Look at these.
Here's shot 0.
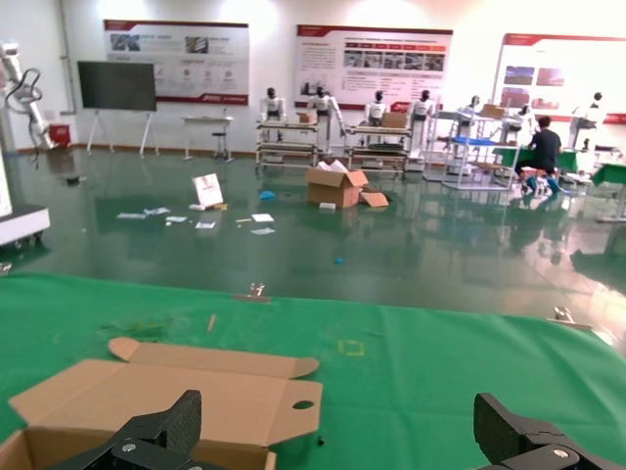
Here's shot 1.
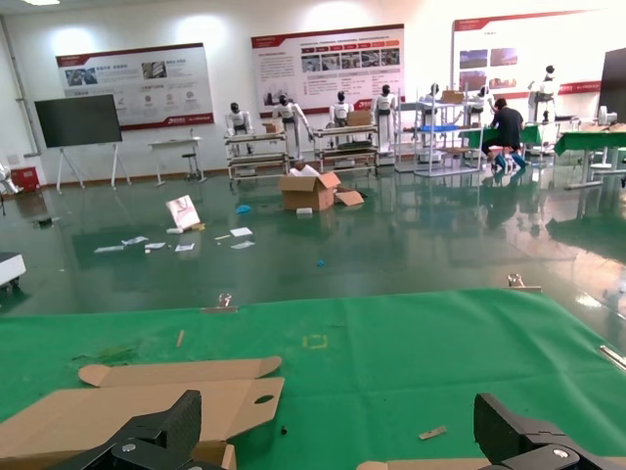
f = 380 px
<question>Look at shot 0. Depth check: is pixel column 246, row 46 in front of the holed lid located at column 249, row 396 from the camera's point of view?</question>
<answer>No</answer>
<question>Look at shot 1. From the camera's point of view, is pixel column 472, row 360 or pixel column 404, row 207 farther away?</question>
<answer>pixel column 404, row 207</answer>
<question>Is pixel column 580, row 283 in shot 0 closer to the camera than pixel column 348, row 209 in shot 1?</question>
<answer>Yes</answer>
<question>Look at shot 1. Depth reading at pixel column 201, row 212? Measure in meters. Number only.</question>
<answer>4.78</answer>
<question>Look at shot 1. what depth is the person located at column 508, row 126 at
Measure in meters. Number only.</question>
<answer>5.64</answer>
